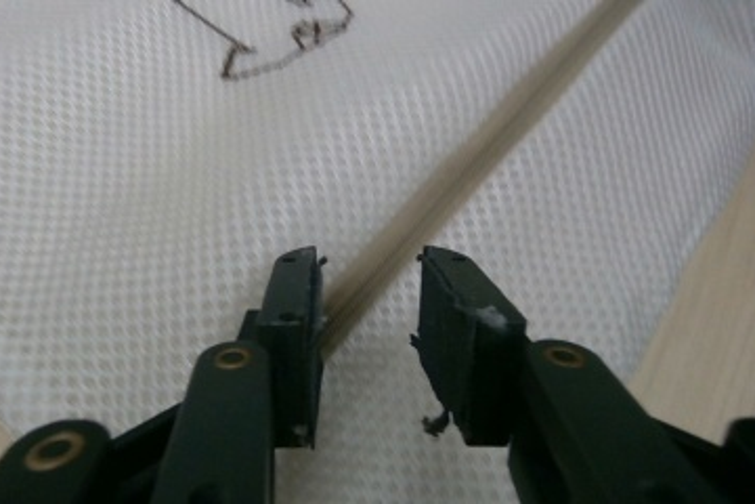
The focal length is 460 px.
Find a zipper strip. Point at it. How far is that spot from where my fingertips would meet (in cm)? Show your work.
Where the fingertips would meet: pixel (372, 282), depth ≈ 11.4 cm
Zipper strip: pixel (475, 158), depth ≈ 13.7 cm
Ahead = object depth − fingertip depth = 13.7 − 11.4 = 2.3 cm
Right of the fingertips ≈ 3.3 cm
Down from the fingertips ≈ -3.6 cm
Distance = √(ahead² + right² + down²) = √(2.3² + 3.3² + (-3.6)²) = 5.4 cm
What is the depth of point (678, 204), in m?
0.157
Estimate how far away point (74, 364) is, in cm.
9.8
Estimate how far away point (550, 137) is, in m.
0.145
